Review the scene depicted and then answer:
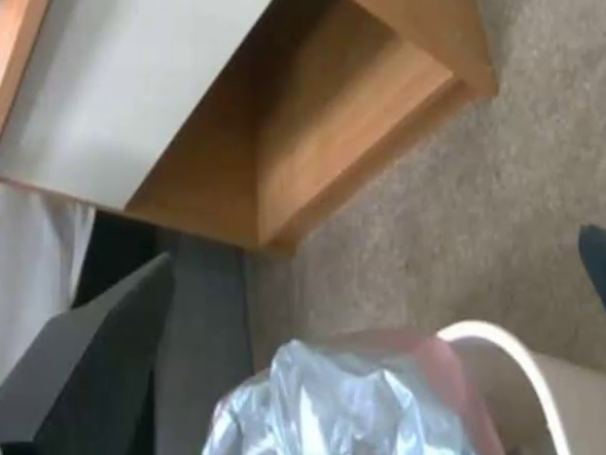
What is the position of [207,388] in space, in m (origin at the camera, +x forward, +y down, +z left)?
(0.766, 0.180, 0.141)

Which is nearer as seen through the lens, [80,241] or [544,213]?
[544,213]

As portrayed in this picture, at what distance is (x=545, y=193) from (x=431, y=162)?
153 mm

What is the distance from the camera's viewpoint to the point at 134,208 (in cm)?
64.7

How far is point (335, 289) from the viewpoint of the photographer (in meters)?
0.719

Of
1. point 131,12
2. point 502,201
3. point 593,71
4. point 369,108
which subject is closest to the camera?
point 131,12

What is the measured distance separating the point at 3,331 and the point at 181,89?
292mm

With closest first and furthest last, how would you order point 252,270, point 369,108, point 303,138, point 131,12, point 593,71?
1. point 131,12
2. point 593,71
3. point 369,108
4. point 303,138
5. point 252,270

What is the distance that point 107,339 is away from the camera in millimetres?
97

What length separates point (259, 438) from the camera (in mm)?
344

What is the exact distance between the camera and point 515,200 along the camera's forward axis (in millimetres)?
523

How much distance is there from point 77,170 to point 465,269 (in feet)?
1.444

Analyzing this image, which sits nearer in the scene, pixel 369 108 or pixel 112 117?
pixel 112 117

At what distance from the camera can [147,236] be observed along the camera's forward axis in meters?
0.761

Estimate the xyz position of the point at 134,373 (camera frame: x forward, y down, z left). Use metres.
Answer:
(0.106, 0.022, 0.034)

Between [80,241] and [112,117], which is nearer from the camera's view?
[112,117]

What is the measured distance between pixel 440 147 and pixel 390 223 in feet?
0.335

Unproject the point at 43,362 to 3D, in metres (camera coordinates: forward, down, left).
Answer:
(0.089, 0.017, 0.044)

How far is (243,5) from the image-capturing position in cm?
42.2

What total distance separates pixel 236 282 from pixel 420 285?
375mm

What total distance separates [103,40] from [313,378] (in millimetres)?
291

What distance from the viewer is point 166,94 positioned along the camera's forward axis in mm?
491

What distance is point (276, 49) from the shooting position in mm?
811
